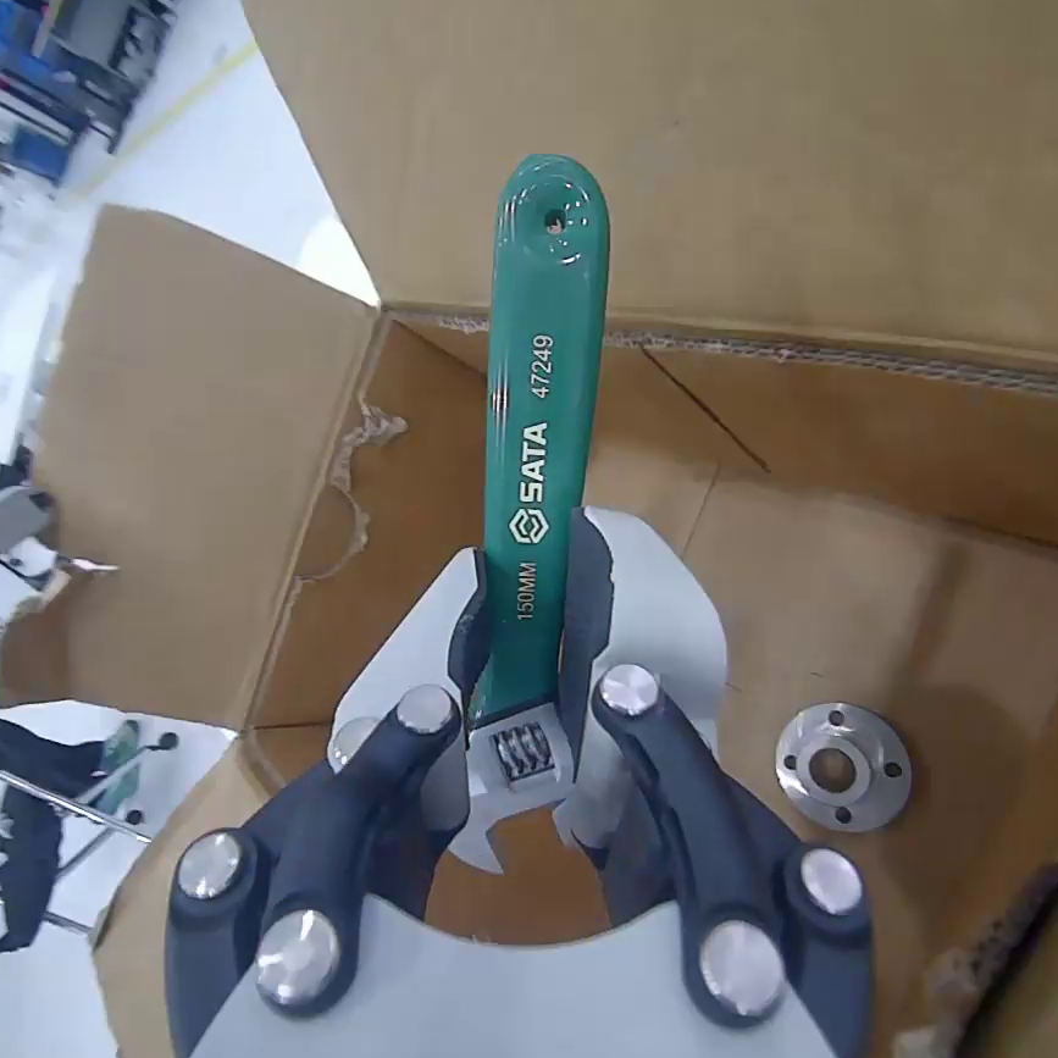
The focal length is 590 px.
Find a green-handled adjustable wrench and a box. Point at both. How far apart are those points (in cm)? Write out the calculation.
Green-handled adjustable wrench: pixel (553, 222), depth ≈ 10.6 cm
Box: pixel (1003, 541), depth ≈ 23.3 cm
Gap across the image ≈ 20.1 cm
Depth gap = 23.3 − 10.6 = 12.7 cm
Total distance = √(gap across the image² + depth gap²) = √(20.1² + 12.7²) = 23.8 cm
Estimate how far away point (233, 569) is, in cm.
28.9
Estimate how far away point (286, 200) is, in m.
2.173
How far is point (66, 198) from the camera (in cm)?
432.2
